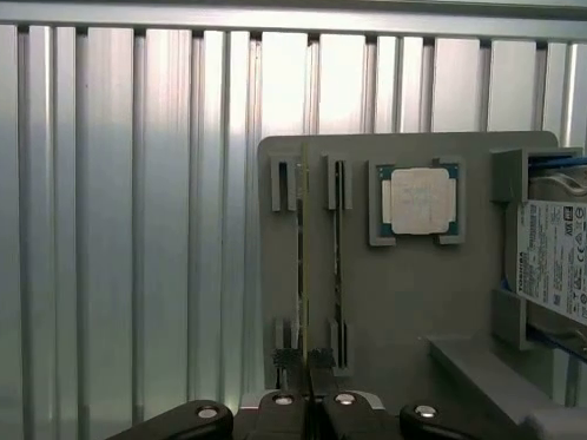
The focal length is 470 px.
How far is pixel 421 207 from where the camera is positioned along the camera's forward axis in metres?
0.307

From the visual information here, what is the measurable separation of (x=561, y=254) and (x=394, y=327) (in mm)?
118

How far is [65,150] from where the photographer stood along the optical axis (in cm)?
31.8

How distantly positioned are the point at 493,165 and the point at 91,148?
277mm

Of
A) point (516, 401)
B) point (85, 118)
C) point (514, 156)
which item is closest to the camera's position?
point (516, 401)

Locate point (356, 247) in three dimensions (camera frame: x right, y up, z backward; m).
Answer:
(0.043, -0.019, -0.320)

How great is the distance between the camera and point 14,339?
12.73 inches

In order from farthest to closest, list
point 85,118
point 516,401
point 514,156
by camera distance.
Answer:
point 85,118, point 514,156, point 516,401

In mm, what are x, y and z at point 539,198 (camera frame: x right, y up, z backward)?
(145, 13, -277)

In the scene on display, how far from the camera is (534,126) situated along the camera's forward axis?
329 mm

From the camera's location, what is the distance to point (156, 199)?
1.058ft

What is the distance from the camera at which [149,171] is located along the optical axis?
0.321 meters

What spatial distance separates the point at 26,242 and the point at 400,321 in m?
0.269

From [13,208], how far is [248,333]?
18.7 cm

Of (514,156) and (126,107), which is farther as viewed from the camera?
(126,107)

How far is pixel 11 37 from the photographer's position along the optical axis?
1.022 feet

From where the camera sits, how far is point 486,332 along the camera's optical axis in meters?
0.328

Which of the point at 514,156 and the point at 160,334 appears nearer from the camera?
the point at 514,156

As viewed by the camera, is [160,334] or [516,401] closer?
[516,401]

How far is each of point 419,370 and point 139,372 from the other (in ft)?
0.653

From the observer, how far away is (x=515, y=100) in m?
0.327

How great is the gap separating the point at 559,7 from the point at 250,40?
0.215m

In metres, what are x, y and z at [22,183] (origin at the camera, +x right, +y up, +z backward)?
(-0.190, 0.026, -0.318)
